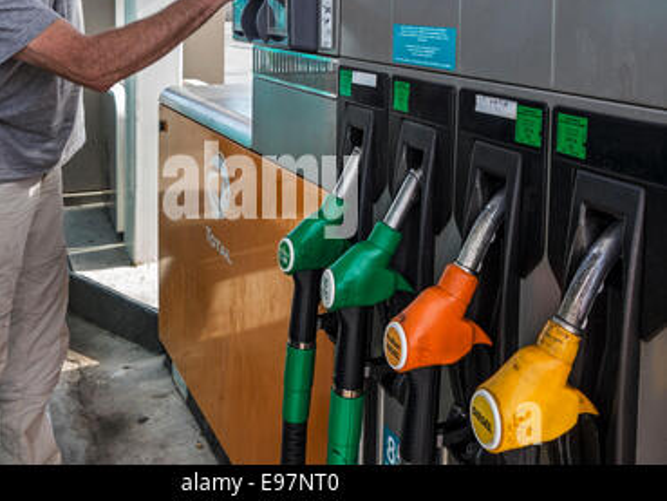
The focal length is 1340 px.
Could you tell me whether the yellow fuel nozzle seen at <544, 368> would fit into a gap 0.3 m wide?
a: No b: Yes
Answer:
b
0.08 m of clearance, enough for the orange fuel nozzle seen at <445, 306>?
a: No b: Yes
Answer:
a
Please compute the straight-line distance between the green plastic nozzle cover seen at <366, 274> and the yellow fuel nozzle seen at <544, 368>.
a: 0.5 m b: 0.3 m
Answer:
a
how far away is the orange fuel nozzle seen at <445, 306> from the camera in this shot
a: 2.0 m b: 3.4 m
Answer:
a
